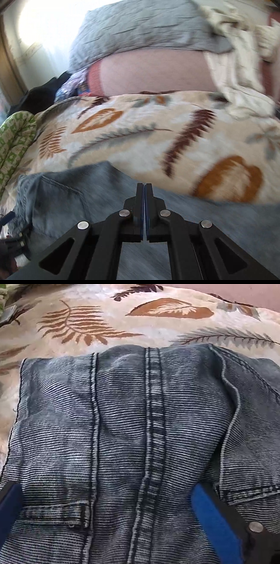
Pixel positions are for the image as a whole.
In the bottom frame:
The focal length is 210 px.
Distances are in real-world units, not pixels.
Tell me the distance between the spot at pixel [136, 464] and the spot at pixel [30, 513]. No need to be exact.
6 cm
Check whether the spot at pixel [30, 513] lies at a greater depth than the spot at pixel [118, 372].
Nope
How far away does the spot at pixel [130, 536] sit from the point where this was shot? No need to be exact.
9 cm
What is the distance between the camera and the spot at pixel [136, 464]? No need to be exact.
10 cm
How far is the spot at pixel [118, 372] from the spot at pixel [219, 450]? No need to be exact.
7 cm
